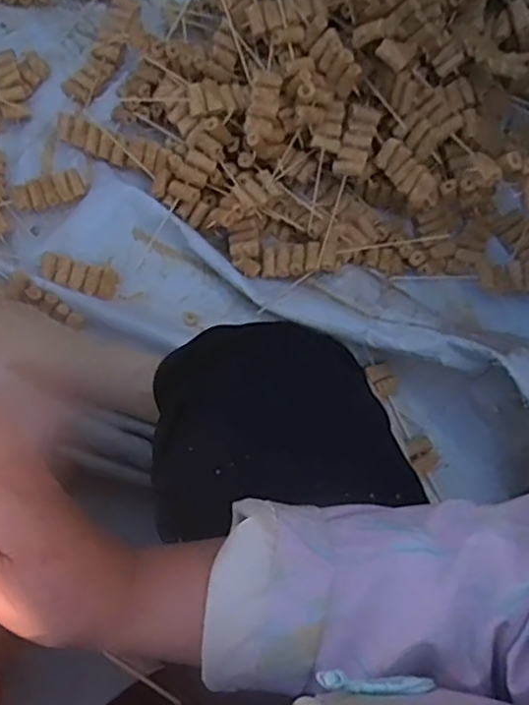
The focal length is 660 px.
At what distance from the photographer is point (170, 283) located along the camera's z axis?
0.883 meters

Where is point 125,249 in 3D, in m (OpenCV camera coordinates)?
(-0.187, -0.133, 0.887)

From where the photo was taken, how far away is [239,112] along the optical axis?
88.5 centimetres

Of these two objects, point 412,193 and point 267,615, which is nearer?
point 267,615

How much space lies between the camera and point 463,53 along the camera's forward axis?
934 mm

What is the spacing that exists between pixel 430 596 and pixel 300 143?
0.715 metres

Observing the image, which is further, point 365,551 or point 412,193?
point 412,193

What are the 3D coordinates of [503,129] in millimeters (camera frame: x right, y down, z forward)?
(316, -294, 1000)

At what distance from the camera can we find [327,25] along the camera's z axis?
87.9 cm

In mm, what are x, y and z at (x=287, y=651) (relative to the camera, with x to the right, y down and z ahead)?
(10, 133, 284)

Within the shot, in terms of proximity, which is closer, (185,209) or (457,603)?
(457,603)

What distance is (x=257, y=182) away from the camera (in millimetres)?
868

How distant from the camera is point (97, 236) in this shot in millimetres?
884

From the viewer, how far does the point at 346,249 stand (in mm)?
880

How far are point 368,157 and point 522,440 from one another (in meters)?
0.391

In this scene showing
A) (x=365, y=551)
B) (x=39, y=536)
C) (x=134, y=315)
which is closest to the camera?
(x=39, y=536)

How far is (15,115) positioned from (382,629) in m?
0.843

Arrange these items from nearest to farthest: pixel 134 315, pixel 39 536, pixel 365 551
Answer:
pixel 39 536
pixel 365 551
pixel 134 315

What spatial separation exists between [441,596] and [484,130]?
832 mm

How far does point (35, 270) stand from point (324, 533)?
0.642 metres

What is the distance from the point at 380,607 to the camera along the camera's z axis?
0.290 metres

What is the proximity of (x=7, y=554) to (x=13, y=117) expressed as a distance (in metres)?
0.781

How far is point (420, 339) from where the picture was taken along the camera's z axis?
78.4 centimetres
